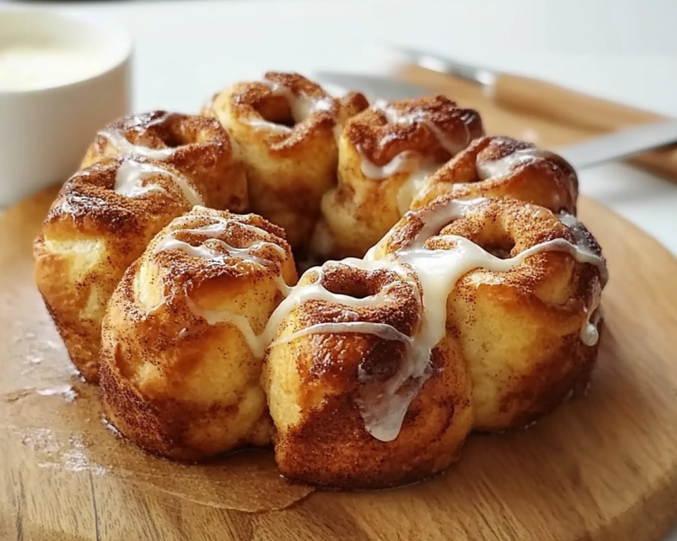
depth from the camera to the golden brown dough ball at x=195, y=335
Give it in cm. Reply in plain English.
It's roughly 47.5 cm from the lens.
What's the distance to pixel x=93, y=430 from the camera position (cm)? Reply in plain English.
The camera is 50.9 cm from pixel x=93, y=430.
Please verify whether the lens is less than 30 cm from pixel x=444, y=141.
no
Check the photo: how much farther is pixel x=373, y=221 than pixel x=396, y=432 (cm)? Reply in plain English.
Looks like 9.9 cm.
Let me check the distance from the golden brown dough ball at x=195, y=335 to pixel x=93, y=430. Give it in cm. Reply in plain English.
Best guess: 6.4 cm.
